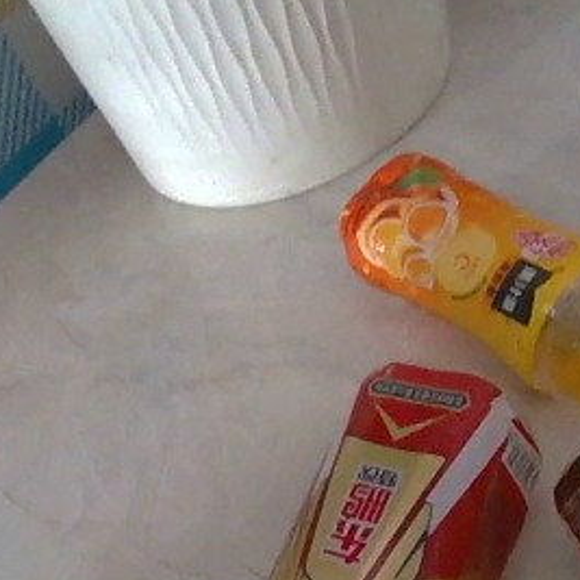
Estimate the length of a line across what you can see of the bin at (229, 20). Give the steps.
Actual size ≈ 22.9 cm
Edge pixels: (59, 48), (450, 48)
Size in pixels = 450 - 59 = 391 px
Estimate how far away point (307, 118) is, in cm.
46.9
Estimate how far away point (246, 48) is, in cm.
43.2
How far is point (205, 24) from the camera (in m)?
0.422
